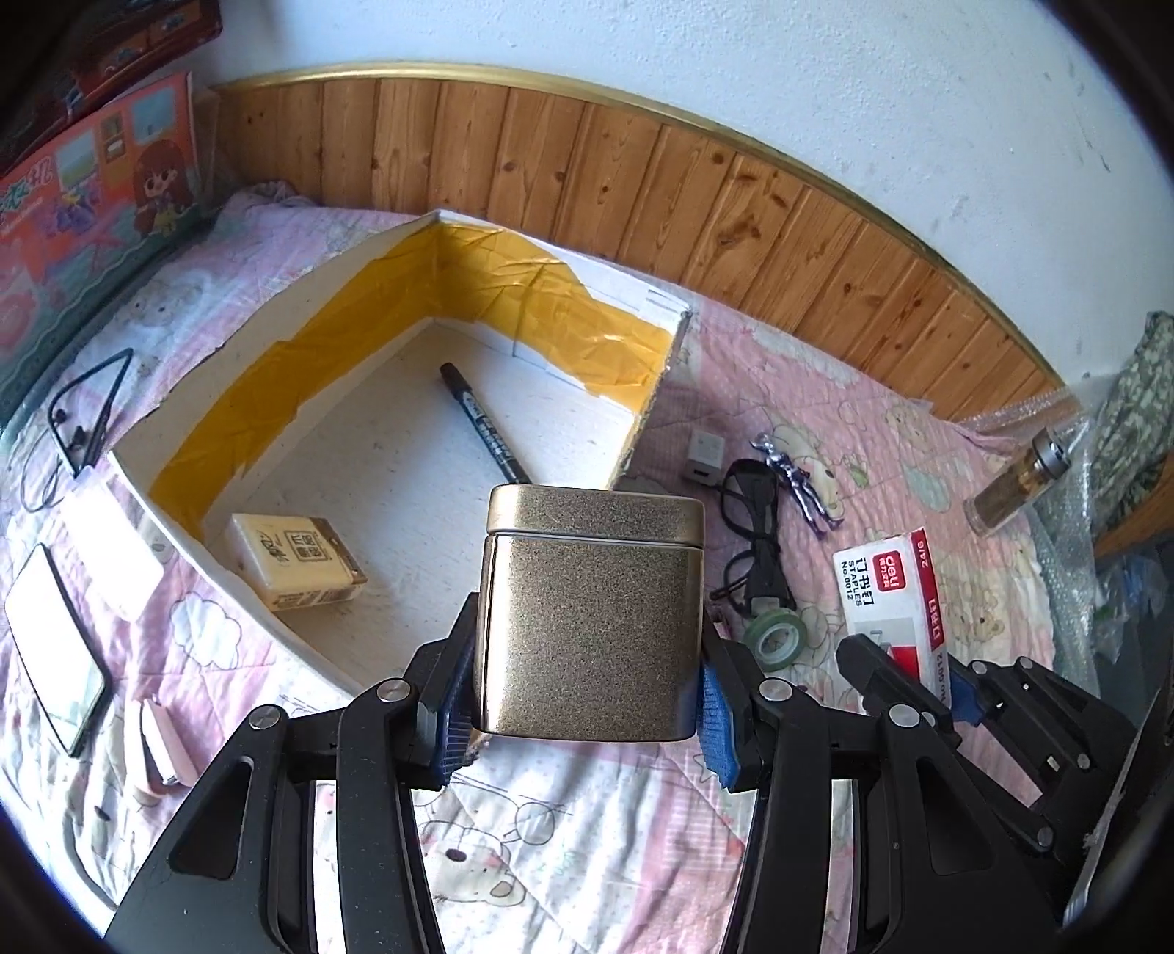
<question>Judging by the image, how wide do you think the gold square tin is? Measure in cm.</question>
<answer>Around 4.8 cm</answer>
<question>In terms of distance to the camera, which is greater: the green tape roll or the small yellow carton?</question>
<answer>The green tape roll</answer>
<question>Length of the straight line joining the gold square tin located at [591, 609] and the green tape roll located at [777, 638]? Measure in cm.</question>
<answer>Around 24.5 cm</answer>
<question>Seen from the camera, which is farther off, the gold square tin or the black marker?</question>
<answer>The black marker</answer>
